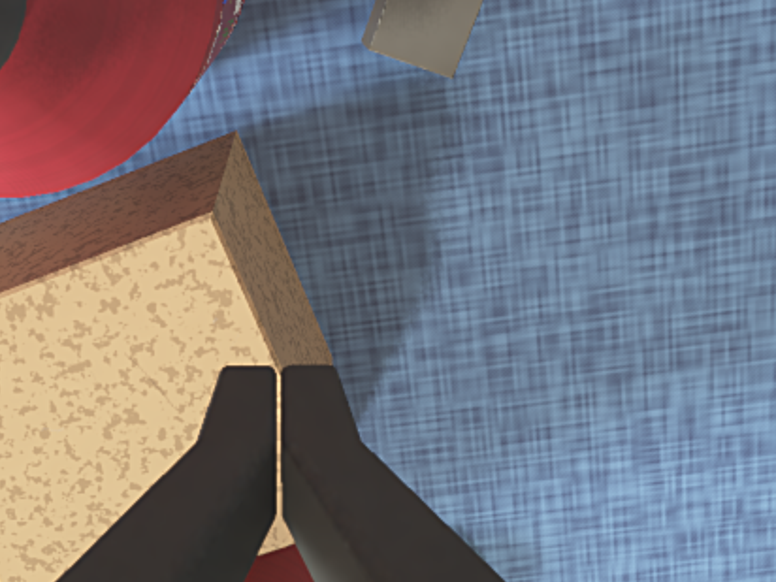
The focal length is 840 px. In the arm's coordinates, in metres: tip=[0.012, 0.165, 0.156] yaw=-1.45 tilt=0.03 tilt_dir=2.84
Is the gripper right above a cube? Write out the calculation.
Cube: at (422, 17)
Spot straight below the gripper: (282, 229)
Error right in the image ≈ 0.033 m
Error up in the image ≈ 0.057 m
Image right, in the arm's axes = (cos(yaw), sin(yaw)) = (cos(-1.45), sin(-1.45)) = (0.121, -0.993)
Image up, in the arm's axes = (-sin(yaw), cos(yaw)) = (0.993, 0.121)
Move = error right · image right + error up · image up = 0.033 · (0.121, -0.993) + 0.057 · (0.993, 0.121) = (0.061, -0.026) m
Target = tip + move = (0.012, 0.165) + (0.061, -0.026) = (0.073, 0.139) m
Distance to move = √(0.061² + (-0.026)²) = 0.066 m
Lined up (within 0.02 m)? 0.066 ≥ 0.02, so no
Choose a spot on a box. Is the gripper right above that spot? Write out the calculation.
Box: at (93, 353)
Spot straight below the gripper: (282, 229)
Error right in the image ≈ -0.034 m
Error up in the image ≈ 0.000 m
Image right, in the arm's axes = (cos(yaw), sin(yaw)) = (cos(-1.45), sin(-1.45)) = (0.121, -0.993)
Image up, in the arm's axes = (-sin(yaw), cos(yaw)) = (0.993, 0.121)
Move = error right · image right + error up · image up = -0.034 · (0.121, -0.993) + 0.000 · (0.993, 0.121) = (-0.004, 0.034) m
Target = tip + move = (0.012, 0.165) + (-0.004, 0.034) = (0.008, 0.199) m
Distance to move = √((-0.004)² + 0.034²) = 0.034 m
Lined up (within 0.02 m)? 0.034 ≥ 0.02, so no
